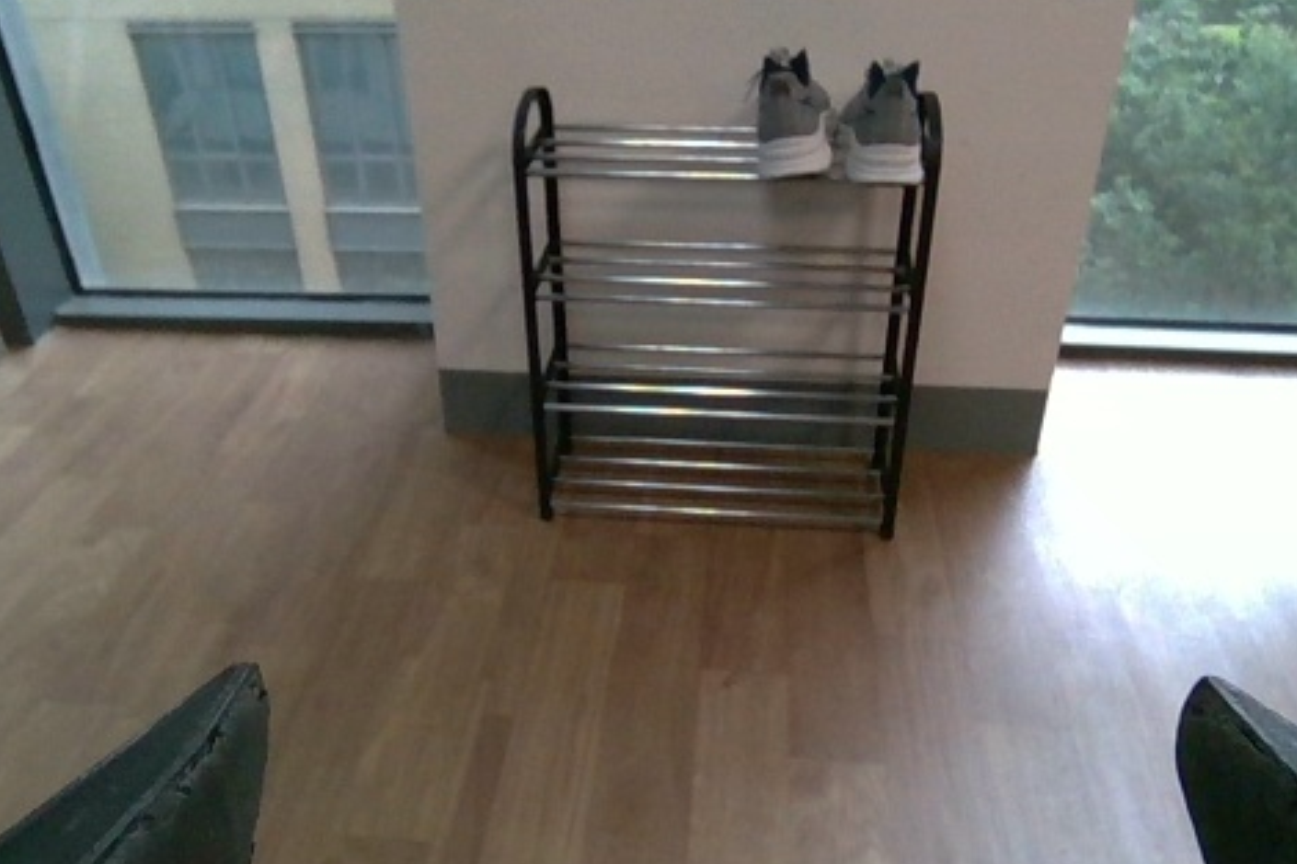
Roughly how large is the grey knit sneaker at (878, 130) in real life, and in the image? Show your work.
Physical size ≈ 13.2 cm
Edges: (878, 64), (878, 180)
Size in pixels = 180 − 64 = 116 px
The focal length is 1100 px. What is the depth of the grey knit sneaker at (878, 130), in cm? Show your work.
Distance = focal length × physical size / size in pixels = 1100 × 13.2 / 116 = 125.2 cm
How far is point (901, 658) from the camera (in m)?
1.20
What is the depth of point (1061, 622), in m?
1.25
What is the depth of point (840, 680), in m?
1.17
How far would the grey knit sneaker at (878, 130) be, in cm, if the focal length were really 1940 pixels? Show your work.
Distance = focal length × physical size / size in pixels = 1940 × 13.2 / 116 = 220.8 cm
